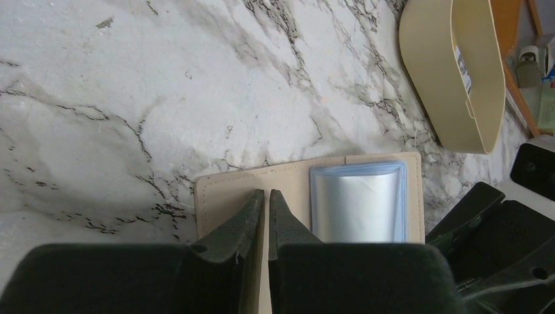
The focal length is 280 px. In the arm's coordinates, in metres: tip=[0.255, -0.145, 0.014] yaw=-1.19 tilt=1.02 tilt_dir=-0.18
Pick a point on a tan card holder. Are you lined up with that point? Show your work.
Tan card holder: pixel (224, 189)
Spot straight below the gripper: (257, 194)
Error right in the picture ≈ -0.021 m
Error up in the picture ≈ 0.005 m
Picture right, in the arm's axes = (cos(yaw), sin(yaw)) = (cos(-1.19), sin(-1.19)) = (0.372, -0.928)
Picture up, in the arm's axes = (-sin(yaw), cos(yaw)) = (0.928, 0.372)
Move = error right × picture right + error up × picture up = -0.021 × (0.372, -0.928) + 0.005 × (0.928, 0.372) = (-0.003, 0.021) m
Target = tip + move = (0.255, -0.145) + (-0.003, 0.021) = (0.252, -0.124) m
Distance to move = √((-0.003)² + 0.021²) = 0.021 m
Lined up (within 0.02 m)? 0.021 ≥ 0.02, so no
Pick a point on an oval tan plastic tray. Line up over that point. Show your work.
Oval tan plastic tray: pixel (444, 25)
Spot straight below the gripper: (257, 194)
Error right in the picture ≈ 0.137 m
Error up in the picture ≈ 0.112 m
Picture right, in the arm's axes = (cos(yaw), sin(yaw)) = (cos(-1.19), sin(-1.19)) = (0.372, -0.928)
Picture up, in the arm's axes = (-sin(yaw), cos(yaw)) = (0.928, 0.372)
Move = error right × picture right + error up × picture up = 0.137 × (0.372, -0.928) + 0.112 × (0.928, 0.372) = (0.155, -0.085) m
Target = tip + move = (0.255, -0.145) + (0.155, -0.085) = (0.410, -0.230) m
Distance to move = √(0.155² + (-0.085)²) = 0.177 m
Lined up to begin with (within 0.02 m)? 0.177 ≥ 0.02, so no
